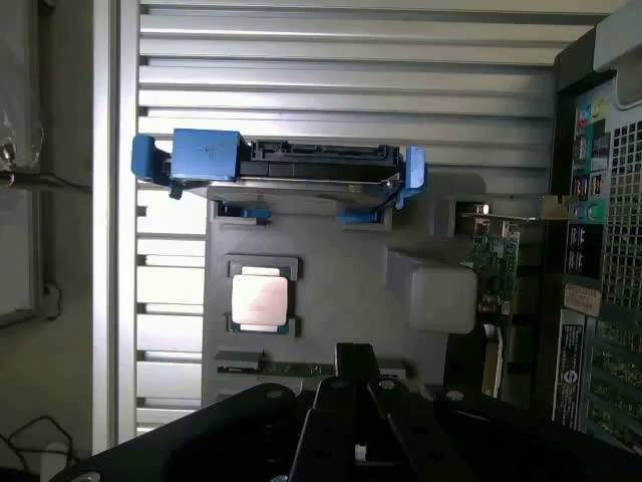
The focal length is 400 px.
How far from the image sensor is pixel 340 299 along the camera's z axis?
31.1 centimetres

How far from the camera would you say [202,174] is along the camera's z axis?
0.16 meters

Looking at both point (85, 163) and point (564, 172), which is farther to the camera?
point (85, 163)

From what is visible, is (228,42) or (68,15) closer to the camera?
(228,42)

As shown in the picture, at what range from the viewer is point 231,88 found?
314mm

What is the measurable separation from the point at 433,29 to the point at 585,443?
1.006 feet

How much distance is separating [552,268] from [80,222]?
1220 mm

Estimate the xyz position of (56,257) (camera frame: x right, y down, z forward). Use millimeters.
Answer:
(-776, 35, 1151)

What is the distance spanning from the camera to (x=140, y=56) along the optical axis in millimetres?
315

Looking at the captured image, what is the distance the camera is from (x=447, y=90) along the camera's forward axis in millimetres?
307

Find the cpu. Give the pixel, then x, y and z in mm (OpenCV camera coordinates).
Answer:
(262, 297), at (-44, 39, 299)

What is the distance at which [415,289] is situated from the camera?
0.18 meters

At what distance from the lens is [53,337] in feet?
3.82

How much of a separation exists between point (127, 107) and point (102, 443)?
278 millimetres

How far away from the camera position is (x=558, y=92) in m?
0.29

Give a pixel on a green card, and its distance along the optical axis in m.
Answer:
[494,261], 0.250 m

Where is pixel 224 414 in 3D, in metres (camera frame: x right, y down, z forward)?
(-0.023, 0.041, 0.095)

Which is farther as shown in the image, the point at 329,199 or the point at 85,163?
the point at 85,163

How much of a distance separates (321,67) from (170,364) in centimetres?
26.9
